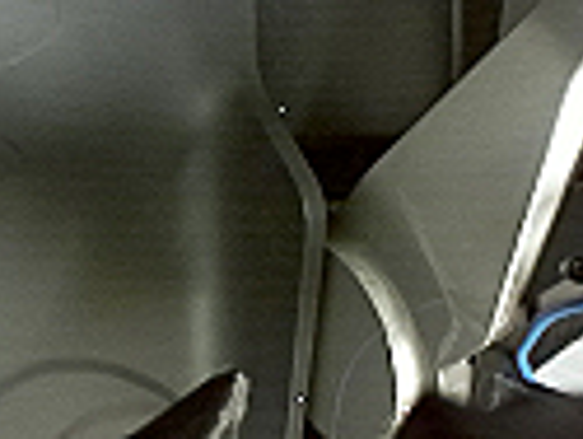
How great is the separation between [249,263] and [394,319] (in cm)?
6.4

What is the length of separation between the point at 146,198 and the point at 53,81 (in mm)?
50

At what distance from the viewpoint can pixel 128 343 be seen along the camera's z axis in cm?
17.3

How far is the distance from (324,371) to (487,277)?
9.1cm

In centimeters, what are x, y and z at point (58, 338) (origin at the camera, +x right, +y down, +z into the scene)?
(-8.9, 4.5, 15.7)

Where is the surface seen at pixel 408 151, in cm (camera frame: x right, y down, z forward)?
(4.2, -2.5, 15.3)

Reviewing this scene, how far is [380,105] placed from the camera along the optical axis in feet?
0.89

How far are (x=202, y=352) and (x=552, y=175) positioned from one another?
6.19 inches

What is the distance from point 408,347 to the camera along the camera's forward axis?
0.16m

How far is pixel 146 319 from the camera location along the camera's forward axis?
0.576 ft

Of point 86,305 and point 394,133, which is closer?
point 86,305

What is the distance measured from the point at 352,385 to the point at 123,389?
98 mm

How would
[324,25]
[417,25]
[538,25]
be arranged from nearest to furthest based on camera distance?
[538,25], [324,25], [417,25]

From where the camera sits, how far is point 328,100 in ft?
0.80

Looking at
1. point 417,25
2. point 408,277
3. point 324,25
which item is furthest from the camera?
point 417,25

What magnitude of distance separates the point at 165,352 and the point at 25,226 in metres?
0.08

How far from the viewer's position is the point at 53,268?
151mm

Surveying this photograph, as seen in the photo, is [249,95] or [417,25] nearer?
[249,95]

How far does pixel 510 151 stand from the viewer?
0.13 m

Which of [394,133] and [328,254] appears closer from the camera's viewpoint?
[328,254]

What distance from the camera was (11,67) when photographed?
0.433 ft

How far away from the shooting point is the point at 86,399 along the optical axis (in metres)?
0.17

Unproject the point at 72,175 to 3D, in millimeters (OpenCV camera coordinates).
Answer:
(-78, -16, 148)
